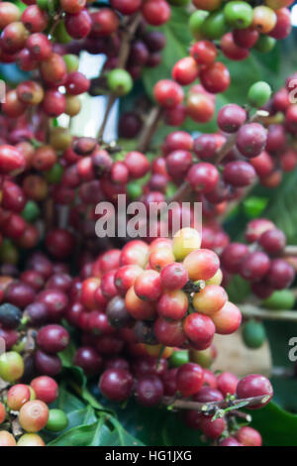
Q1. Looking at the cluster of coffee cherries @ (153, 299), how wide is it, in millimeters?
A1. Width-wise, the cluster of coffee cherries @ (153, 299) comes in at 63 mm.

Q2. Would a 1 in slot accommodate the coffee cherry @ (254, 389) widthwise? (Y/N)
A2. Y

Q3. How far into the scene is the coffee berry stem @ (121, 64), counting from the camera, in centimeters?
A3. From where the picture was taken, the coffee berry stem @ (121, 64) is about 43.5 cm away.

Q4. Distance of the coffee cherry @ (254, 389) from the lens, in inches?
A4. The coffee cherry @ (254, 389) lies at roughly 13.5 in from the camera.

